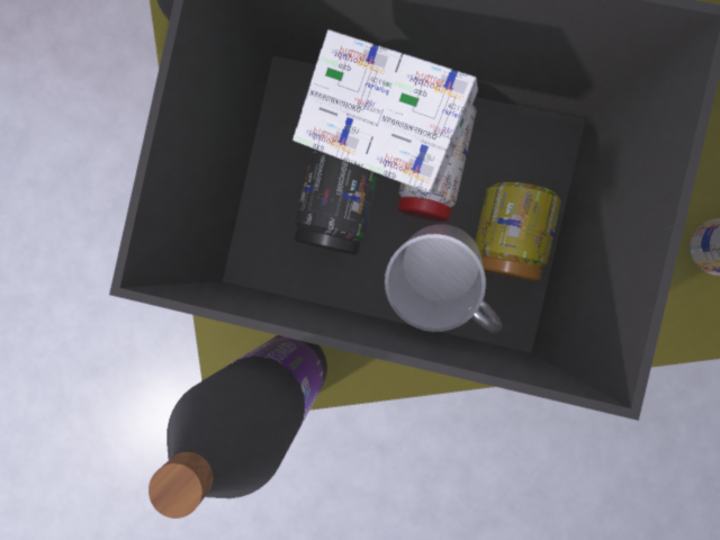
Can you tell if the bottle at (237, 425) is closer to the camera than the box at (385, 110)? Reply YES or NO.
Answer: YES.
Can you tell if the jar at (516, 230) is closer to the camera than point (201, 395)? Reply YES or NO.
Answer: NO.
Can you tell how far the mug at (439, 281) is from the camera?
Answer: Approx. 49.1 cm.
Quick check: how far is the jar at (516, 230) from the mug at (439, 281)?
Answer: Approx. 9.7 cm.
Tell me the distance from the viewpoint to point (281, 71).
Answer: Approx. 55.4 cm.
